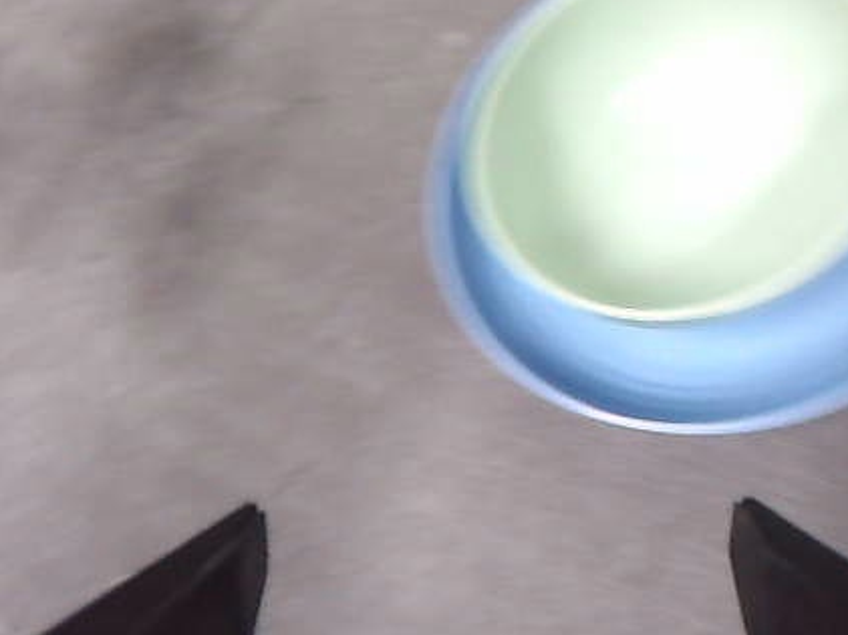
Question: Which direction, up or down in its own view, must the hand go to point right at the green bowl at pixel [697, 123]? Tell me briefly.
Answer: Looks like up.

Question: from the fingertips, is the blue plate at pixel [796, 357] under 9 cm away
Answer: no

Question: can u tell if the green bowl is left or right of gripper
Tell me briefly.
Answer: Right, no doubt.

Question: How far forward must the end effector still travel before its fingertips draw level with the green bowl (cm)? Tell me briefly.
Answer: Around 24.3 cm forward.

